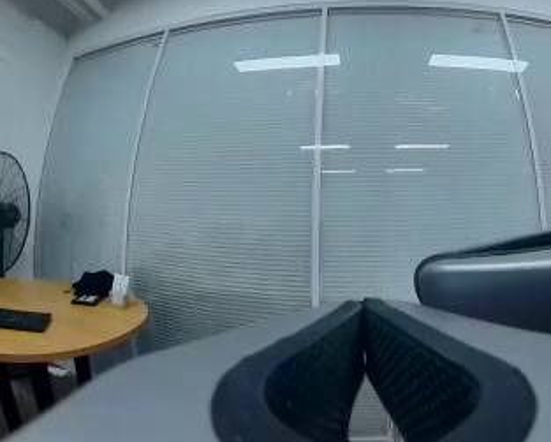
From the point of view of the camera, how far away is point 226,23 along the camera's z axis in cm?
141.8

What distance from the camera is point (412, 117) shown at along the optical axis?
1.054 metres

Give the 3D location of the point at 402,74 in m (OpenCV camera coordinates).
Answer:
(0.599, -0.717, 1.069)

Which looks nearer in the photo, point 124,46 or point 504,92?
point 504,92

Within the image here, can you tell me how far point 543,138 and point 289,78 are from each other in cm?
136.4

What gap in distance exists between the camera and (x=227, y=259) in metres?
1.321

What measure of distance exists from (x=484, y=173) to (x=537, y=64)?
0.778 metres

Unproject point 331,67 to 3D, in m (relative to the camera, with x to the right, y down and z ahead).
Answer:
(0.256, -0.777, 1.188)

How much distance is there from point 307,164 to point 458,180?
2.323 ft

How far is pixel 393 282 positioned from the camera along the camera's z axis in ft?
3.541

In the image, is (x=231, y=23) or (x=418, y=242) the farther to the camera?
(x=231, y=23)

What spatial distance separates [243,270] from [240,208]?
0.286 metres

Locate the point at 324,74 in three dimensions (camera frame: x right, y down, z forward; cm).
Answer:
(22.1, -73.5, 119.8)

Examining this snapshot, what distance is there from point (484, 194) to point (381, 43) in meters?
0.951

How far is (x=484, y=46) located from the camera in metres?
0.912

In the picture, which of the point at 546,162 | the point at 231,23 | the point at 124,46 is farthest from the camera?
the point at 124,46

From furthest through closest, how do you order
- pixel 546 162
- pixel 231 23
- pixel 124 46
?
pixel 124 46 > pixel 231 23 > pixel 546 162

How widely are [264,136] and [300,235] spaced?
20.01 inches

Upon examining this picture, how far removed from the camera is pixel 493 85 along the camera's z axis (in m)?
0.907

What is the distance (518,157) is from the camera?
880 millimetres

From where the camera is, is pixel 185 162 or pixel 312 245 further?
pixel 185 162

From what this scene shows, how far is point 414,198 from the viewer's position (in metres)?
1.052

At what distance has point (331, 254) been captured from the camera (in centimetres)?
116.7
